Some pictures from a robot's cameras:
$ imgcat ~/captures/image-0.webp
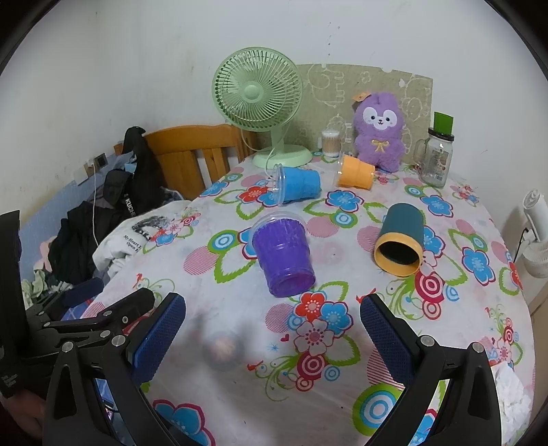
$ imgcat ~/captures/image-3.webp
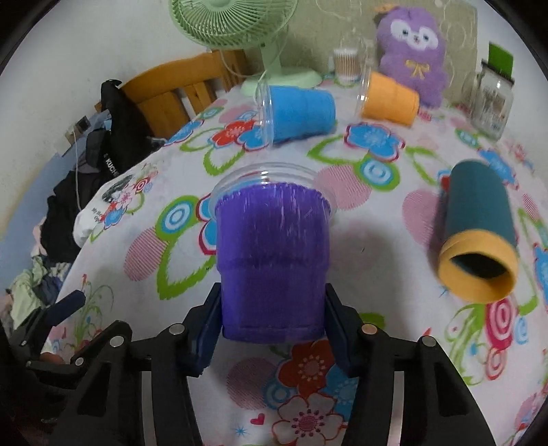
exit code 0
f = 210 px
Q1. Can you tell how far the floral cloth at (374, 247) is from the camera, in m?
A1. 0.142

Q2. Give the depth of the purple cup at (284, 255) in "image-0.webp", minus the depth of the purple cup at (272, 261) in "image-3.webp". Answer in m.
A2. 0.134

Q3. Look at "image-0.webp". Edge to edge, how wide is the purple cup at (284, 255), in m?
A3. 0.059

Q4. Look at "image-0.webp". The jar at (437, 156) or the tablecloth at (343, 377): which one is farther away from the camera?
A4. jar

